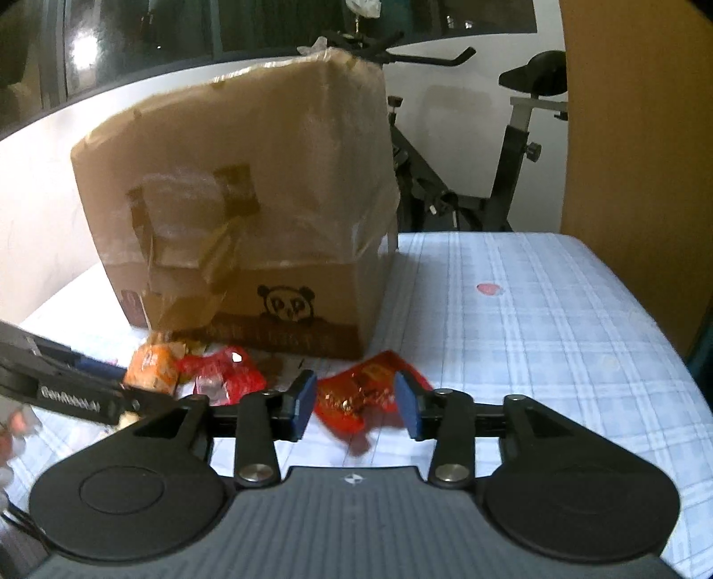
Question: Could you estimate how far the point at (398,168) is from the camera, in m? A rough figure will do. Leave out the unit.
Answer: 1.11

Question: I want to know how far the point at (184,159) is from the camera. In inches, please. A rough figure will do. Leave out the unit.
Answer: 8

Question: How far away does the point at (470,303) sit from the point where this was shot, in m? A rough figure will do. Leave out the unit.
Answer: 0.31

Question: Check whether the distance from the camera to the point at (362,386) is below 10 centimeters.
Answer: No

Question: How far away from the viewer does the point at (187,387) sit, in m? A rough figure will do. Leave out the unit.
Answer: 0.24

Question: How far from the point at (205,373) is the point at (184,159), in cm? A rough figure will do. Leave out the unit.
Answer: 16

